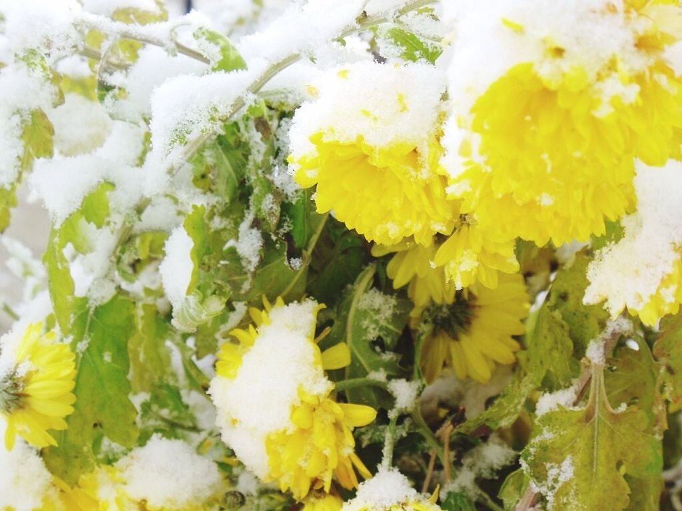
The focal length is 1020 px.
What depth does the camera see the flower center at (453, 315) at, in metres? Just the number. 0.332
What depth does the camera see the plant stem at (389, 442) at, in metres? Just the number. 0.301
What depth does the camera see the snow-covered stem at (138, 34) at, in metres? Just the number. 0.309
What depth does the camera see the green leaf at (96, 388) at, in metres? Just the number. 0.318
What depth does the camera see the spot at (24, 374) at, in metres? Just the number. 0.304
